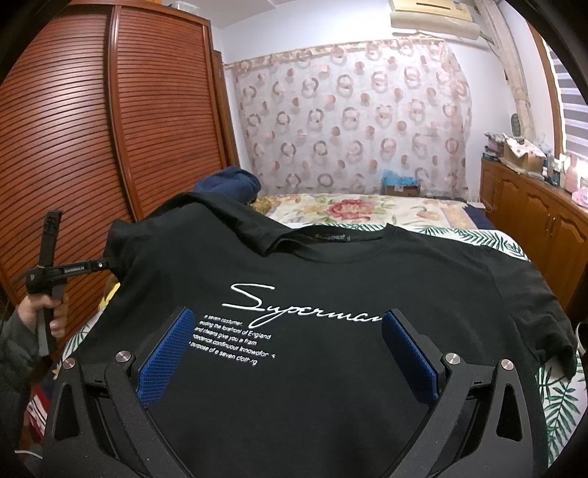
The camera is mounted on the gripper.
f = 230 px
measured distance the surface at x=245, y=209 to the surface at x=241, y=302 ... 6.2 inches.
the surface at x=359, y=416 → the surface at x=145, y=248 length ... 12.5 inches.
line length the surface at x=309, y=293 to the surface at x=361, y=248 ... 4.8 inches.
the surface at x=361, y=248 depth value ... 13.2 inches.
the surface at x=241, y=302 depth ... 10.6 inches.
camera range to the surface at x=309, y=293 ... 10.4 inches.
